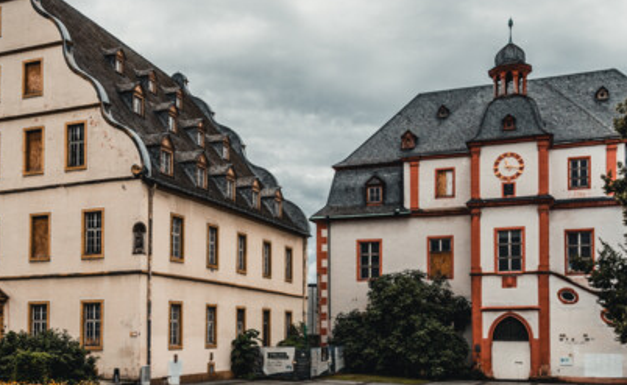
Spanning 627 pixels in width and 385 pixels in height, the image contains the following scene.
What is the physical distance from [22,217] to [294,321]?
61.2ft

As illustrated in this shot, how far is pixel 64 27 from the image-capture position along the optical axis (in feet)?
108

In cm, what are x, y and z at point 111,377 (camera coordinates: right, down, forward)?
(-742, 682, 2974)

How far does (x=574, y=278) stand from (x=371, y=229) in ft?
32.5

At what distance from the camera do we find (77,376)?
80.4 feet

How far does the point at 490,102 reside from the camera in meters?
41.7

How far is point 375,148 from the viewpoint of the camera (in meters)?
44.5

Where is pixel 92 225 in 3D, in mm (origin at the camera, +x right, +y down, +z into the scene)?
(-8522, 1261, 31369)

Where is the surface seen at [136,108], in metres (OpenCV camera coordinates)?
(-7.55, -3.60, 34.88)

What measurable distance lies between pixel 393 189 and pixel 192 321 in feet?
45.1

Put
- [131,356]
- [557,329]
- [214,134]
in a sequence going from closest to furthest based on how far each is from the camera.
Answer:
1. [131,356]
2. [557,329]
3. [214,134]

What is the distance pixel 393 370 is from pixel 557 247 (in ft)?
31.1

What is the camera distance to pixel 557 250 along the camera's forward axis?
3894 centimetres

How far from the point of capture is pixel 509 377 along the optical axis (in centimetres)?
3781

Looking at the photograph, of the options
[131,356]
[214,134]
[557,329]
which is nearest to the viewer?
[131,356]

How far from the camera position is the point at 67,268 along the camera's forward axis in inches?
1235

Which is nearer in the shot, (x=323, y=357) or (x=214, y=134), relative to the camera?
(x=323, y=357)

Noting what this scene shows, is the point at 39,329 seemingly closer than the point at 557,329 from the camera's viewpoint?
Yes

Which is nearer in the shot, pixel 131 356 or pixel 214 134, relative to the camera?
pixel 131 356

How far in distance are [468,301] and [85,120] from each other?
19616mm

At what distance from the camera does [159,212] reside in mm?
31703

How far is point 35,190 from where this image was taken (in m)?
32.4

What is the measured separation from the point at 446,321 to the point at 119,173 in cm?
1723
